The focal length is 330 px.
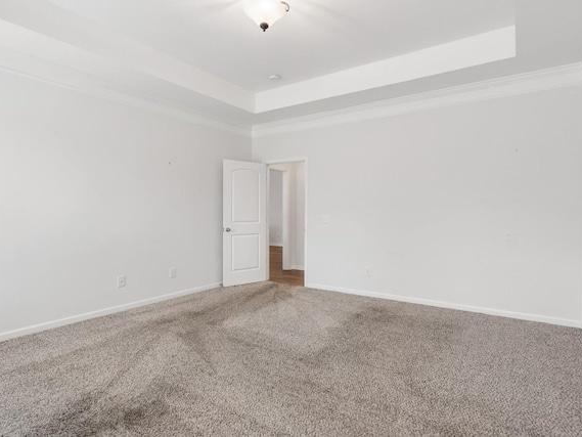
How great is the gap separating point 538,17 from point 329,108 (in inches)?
99.1

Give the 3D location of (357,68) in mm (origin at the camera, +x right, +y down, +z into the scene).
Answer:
(781, -1766, 3923)

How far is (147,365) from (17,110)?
261 cm

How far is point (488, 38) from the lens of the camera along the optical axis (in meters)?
3.14

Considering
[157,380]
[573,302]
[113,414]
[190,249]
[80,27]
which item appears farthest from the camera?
[190,249]

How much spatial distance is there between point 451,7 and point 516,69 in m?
1.16

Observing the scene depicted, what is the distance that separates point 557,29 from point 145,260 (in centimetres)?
466

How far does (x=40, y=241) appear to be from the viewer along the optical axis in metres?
3.23

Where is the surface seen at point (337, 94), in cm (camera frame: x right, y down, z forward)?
(56, -151, 408)

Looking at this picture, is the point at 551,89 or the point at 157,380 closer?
the point at 157,380

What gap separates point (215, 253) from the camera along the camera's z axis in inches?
200

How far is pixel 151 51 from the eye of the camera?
135 inches

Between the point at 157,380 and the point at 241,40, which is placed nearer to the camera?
the point at 157,380

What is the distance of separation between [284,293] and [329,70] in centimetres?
298

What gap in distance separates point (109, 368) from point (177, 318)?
1.13 meters

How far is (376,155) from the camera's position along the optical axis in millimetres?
4506

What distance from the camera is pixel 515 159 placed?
3590mm

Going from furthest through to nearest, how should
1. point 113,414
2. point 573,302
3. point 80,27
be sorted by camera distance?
point 573,302, point 80,27, point 113,414

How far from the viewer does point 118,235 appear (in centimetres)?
387

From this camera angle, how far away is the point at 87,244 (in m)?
3.59

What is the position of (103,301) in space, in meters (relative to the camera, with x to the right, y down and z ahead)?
(-2.10, 0.93, 3.76)

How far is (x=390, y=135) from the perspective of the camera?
14.4 ft
